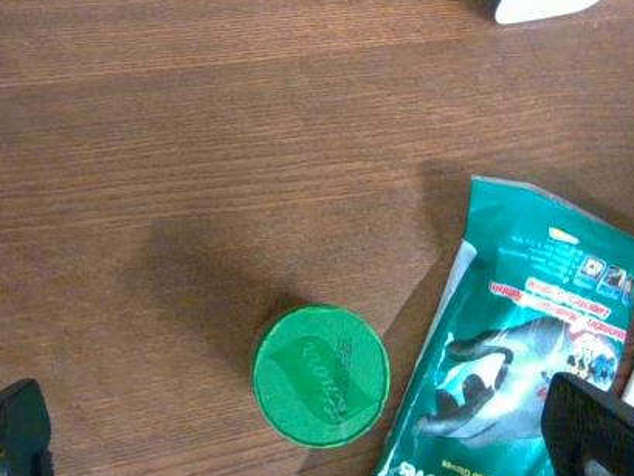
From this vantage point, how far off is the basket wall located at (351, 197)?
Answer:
I can't see the basket wall here.
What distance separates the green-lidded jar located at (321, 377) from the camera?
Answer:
around 24.5 centimetres
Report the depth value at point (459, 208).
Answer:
around 35.2 centimetres
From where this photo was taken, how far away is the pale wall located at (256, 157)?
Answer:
The camera can't see the pale wall from here.
